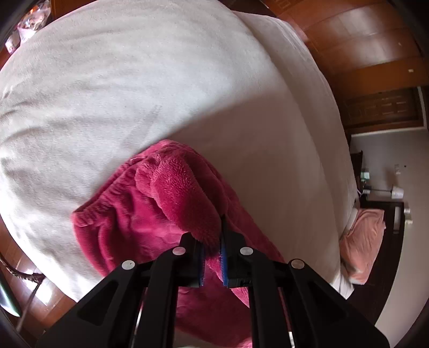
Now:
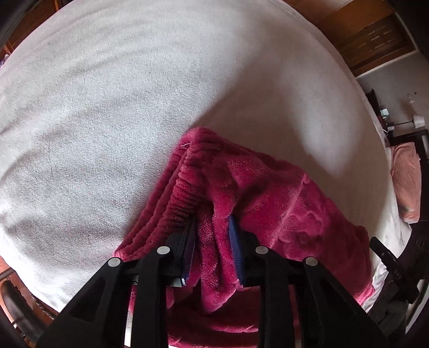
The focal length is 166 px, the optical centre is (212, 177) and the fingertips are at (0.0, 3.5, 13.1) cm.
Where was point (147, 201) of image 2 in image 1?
[99, 188]
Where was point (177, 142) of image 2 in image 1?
[126, 158]
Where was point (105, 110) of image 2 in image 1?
[93, 123]
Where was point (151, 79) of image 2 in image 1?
[125, 112]
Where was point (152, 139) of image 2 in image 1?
[113, 151]
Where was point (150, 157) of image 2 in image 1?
[109, 161]
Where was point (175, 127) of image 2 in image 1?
[128, 148]
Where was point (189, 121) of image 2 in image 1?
[138, 147]
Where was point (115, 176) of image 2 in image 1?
[87, 165]
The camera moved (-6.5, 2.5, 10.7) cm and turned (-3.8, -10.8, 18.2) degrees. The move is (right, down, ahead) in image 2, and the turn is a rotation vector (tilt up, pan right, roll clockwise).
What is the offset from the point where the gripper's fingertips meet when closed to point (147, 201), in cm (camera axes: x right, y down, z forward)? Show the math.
In image 1: (99, 188)
Lens distortion: too large to triangulate
Depth by eye ≈ 14.3 cm
Right of the camera ≈ -6.0 cm
Down from the camera ≈ 2.2 cm
Offset = (right, down, depth) - fingertips = (-6.0, 2.2, 14.3) - (0.0, 3.5, 13.1) = (-6.0, -1.3, 1.2) cm
Between the fingers? no
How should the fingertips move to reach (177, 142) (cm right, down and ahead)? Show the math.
In image 1: (126, 158)
Lens distortion: too large to triangulate
Depth by eye ≈ 15.4 cm
Right of the camera ≈ -3.4 cm
Down from the camera ≈ -3.4 cm
Offset = (right, down, depth) - fingertips = (-3.4, -3.4, 15.4) - (0.0, 3.5, 13.1) = (-3.4, -6.9, 2.3) cm
Between the fingers? no
